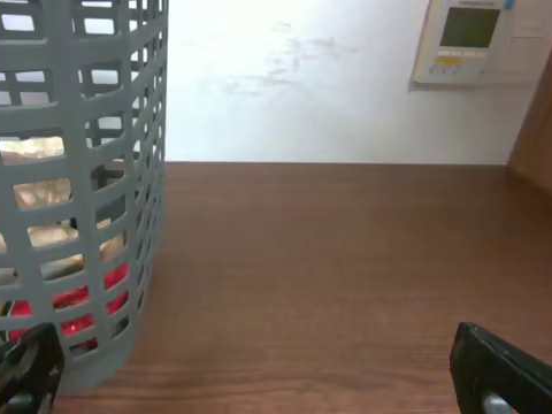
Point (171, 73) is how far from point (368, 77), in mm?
294
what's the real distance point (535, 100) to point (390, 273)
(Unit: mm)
453
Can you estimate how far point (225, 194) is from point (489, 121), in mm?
464
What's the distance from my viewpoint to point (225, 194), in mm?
517
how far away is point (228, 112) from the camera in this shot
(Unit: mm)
574
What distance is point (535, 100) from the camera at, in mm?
625
